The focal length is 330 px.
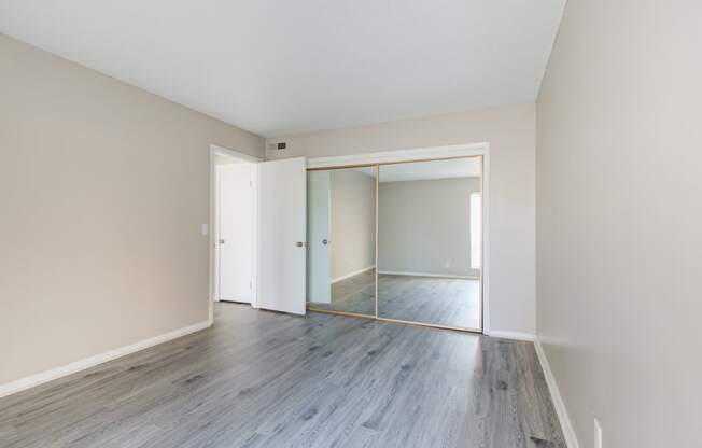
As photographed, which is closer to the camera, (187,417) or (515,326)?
(187,417)

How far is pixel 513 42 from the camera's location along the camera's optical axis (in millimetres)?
2361

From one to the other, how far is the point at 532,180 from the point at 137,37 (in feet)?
12.0

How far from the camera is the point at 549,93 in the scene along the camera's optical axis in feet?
8.48

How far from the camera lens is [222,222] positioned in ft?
17.1

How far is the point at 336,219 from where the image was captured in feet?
14.9

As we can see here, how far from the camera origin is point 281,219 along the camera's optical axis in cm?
449

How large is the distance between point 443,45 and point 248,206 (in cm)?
361

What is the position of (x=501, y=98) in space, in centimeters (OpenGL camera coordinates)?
(153, 128, -336)

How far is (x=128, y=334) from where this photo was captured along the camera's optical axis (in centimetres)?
304

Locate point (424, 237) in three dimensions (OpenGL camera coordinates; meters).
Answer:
(1.05, -0.19, -4.72)

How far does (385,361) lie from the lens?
2.89 metres

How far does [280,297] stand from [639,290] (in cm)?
405

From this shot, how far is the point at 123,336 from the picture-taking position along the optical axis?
2992 mm

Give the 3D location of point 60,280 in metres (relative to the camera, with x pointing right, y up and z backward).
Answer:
(-2.25, -0.44, -2.56)

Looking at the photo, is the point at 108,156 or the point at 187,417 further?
the point at 108,156

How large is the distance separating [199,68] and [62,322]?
7.53 ft

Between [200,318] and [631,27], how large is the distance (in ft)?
13.6

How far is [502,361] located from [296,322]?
91.0 inches

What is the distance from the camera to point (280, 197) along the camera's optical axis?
450 cm

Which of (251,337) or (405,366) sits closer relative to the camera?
(405,366)

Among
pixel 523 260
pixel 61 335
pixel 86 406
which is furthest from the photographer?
pixel 523 260

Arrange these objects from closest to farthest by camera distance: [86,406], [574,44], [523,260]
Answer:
[574,44] < [86,406] < [523,260]
